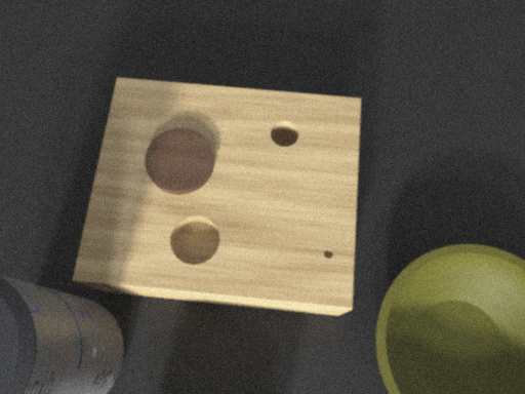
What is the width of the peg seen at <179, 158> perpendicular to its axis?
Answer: 4cm
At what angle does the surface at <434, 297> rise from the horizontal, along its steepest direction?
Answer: 34°
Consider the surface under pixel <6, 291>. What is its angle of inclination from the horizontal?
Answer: 46°
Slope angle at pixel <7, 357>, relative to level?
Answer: 0°
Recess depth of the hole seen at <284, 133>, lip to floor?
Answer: 2cm
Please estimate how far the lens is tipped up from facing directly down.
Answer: 18°
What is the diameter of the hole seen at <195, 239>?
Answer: 3cm
